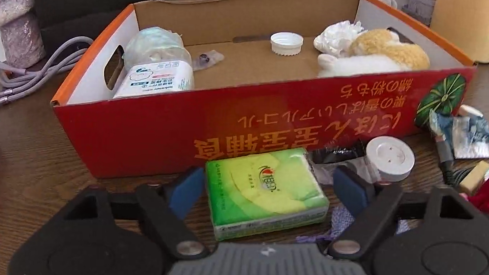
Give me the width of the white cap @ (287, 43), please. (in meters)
0.039 meters
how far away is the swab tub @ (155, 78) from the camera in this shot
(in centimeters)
19.7 centimeters
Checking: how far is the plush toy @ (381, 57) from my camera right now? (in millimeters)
218 millimeters
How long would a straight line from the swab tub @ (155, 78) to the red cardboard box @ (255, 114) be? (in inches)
3.7 inches
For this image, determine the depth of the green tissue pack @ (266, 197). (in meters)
0.144 meters
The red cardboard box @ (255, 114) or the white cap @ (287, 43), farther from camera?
The white cap
